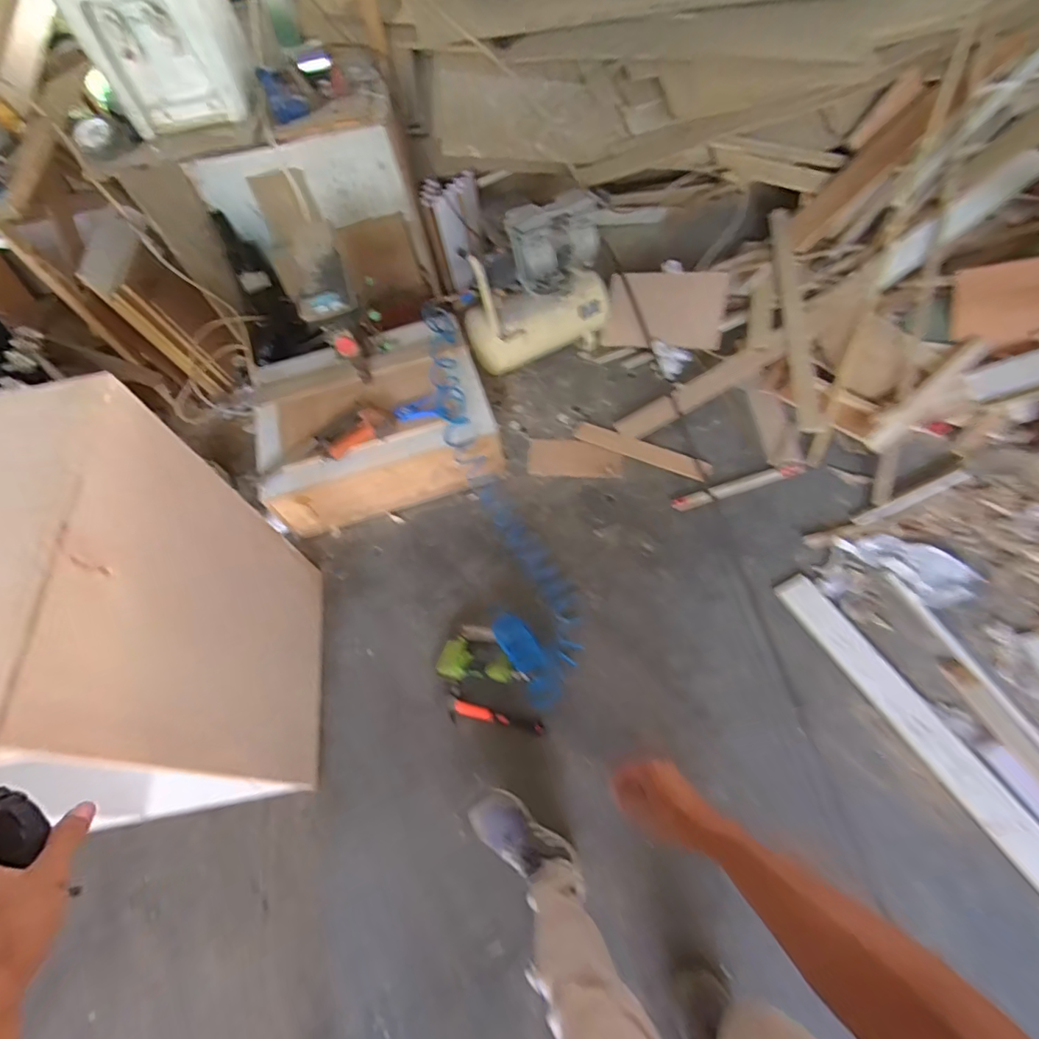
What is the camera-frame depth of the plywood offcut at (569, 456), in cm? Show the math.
Edges: (527, 458), (623, 460)
Actual size across the line of sight: about 32.0 cm
Apparent size = sqrt((623 - 527)^2 + (460 - 458)^2) = 96 px
Focal length: about 520 px
Distance = focal length * actual size / apparent size = 520 * 32.0 / 96 = 173.3 cm
